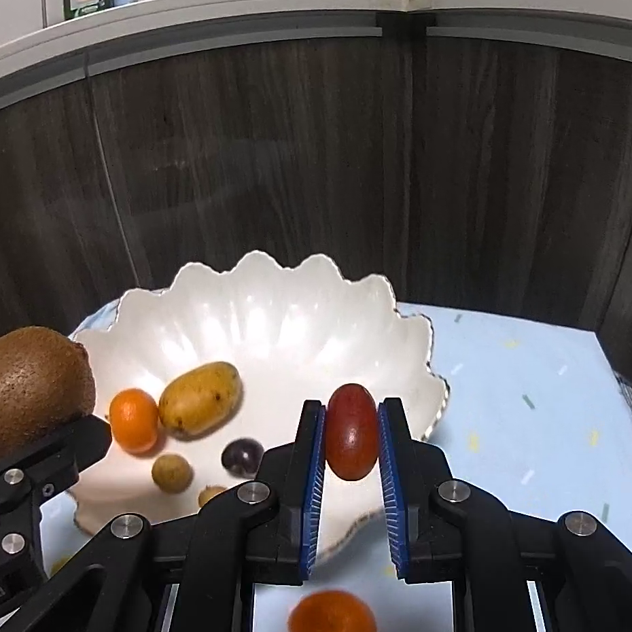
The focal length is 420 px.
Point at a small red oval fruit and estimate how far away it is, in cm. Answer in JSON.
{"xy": [353, 432], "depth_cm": 10.6}
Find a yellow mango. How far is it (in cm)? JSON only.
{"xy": [200, 399], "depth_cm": 27.7}
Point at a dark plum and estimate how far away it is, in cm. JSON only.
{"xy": [242, 456], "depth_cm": 25.1}
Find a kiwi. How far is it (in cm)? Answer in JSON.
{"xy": [25, 384], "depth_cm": 10.8}
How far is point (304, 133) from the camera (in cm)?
53.3
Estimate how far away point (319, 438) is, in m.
0.10
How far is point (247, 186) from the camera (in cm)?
53.8
